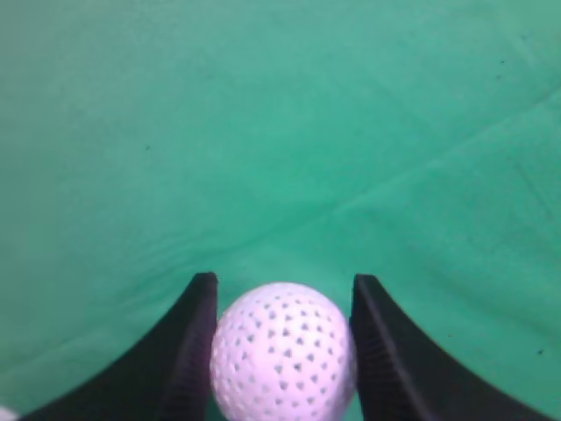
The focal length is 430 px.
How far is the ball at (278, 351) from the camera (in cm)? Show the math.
True span ≈ 3.3 cm
Opposite edges: (212, 351), (351, 351)
Span in the image = 351 - 212 = 139 px
Distance = focal length · true span / span in the image = 430 · 3.3 / 139 = 10.2 cm
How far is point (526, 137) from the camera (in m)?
0.18
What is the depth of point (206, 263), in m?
0.20
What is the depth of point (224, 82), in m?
0.19
